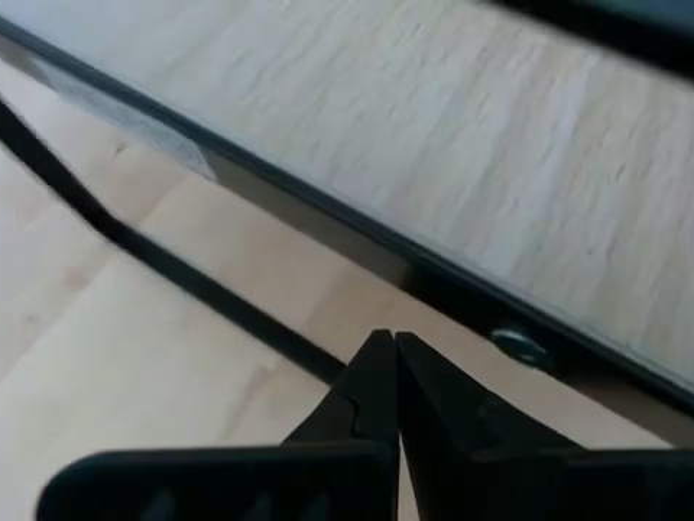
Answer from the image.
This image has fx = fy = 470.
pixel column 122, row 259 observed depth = 21.9 cm
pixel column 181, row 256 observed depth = 21.8 cm
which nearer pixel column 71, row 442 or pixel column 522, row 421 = pixel column 522, row 421
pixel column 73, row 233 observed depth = 22.5 cm
